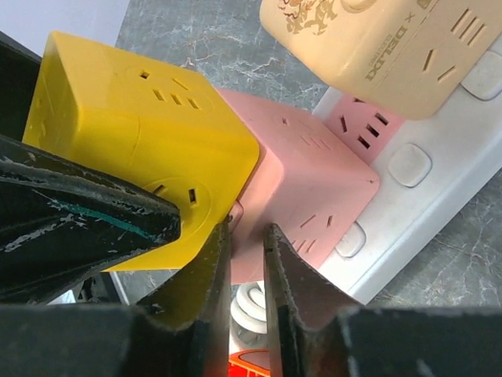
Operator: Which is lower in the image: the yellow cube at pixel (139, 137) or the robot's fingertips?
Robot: the robot's fingertips
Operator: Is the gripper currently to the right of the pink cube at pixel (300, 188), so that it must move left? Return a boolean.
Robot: false
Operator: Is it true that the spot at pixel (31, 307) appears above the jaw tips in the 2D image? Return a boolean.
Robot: false
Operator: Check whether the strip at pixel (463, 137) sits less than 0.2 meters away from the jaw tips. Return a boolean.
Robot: true
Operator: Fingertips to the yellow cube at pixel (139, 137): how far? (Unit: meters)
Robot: 0.056 meters
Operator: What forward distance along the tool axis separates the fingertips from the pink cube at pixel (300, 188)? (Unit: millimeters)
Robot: 10 millimeters
